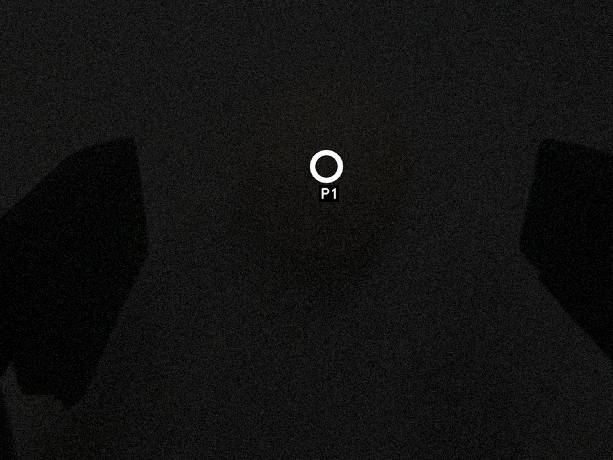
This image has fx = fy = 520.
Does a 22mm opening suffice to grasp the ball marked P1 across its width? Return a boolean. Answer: false
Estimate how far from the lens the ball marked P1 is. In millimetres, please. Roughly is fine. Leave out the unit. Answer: 103
